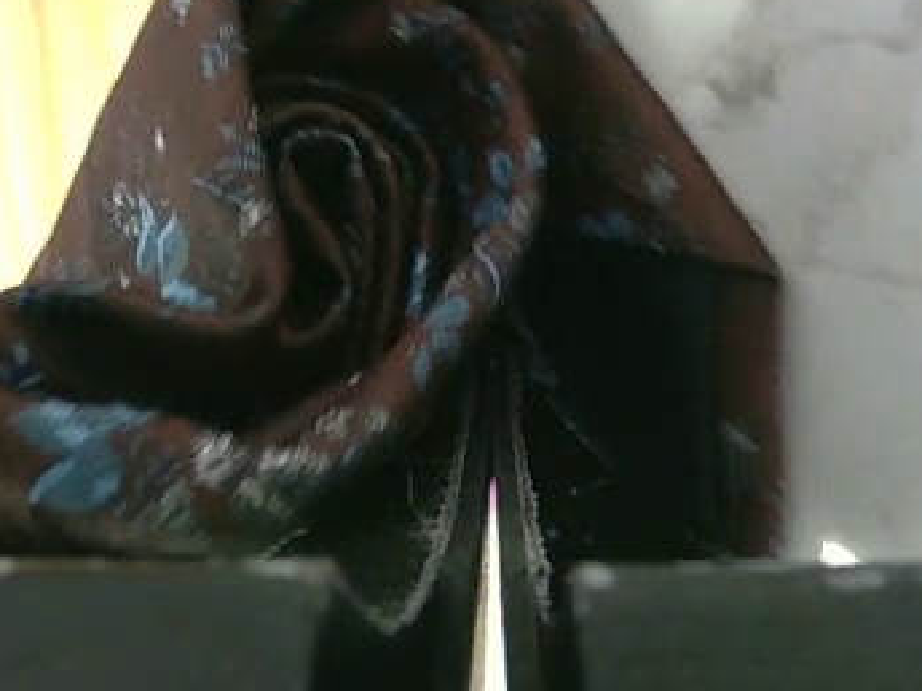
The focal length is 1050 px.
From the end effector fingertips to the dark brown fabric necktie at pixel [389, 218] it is 0.041 m.
